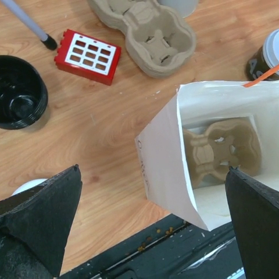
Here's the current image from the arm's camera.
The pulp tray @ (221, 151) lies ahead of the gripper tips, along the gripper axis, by 21.0 centimetres.
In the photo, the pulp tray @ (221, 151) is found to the right of the gripper.
